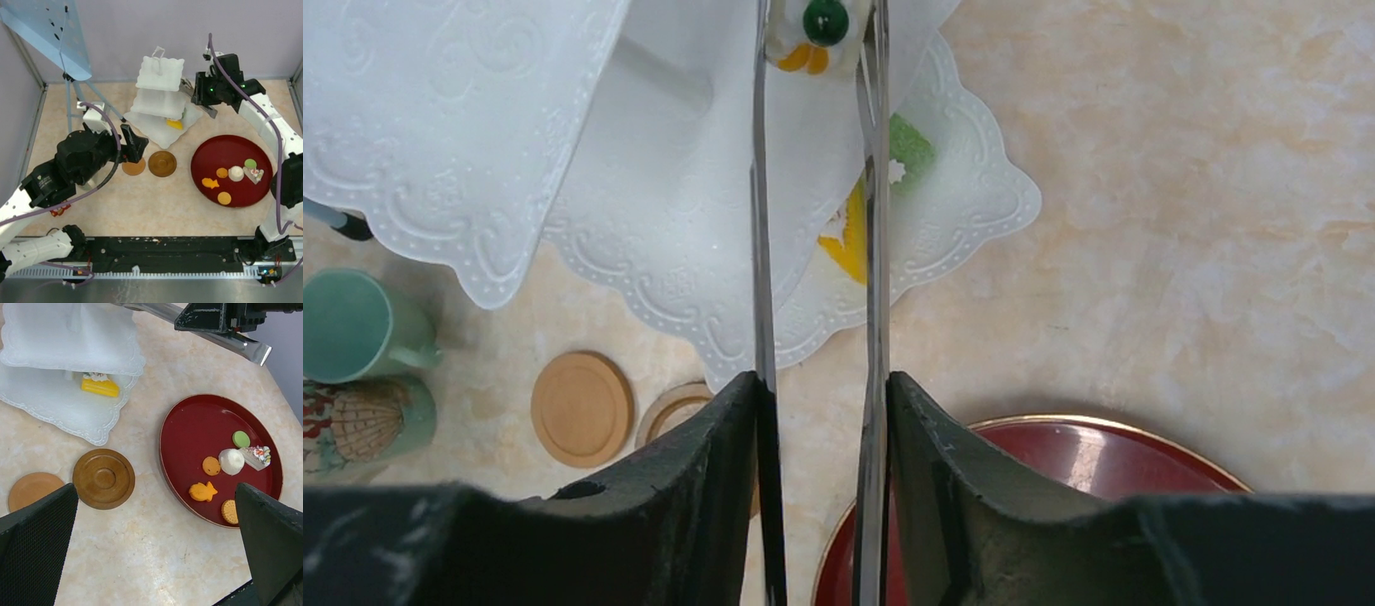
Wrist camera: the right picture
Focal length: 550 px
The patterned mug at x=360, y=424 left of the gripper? yes
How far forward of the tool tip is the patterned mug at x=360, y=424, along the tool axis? 11.3 centimetres from the fingertips.
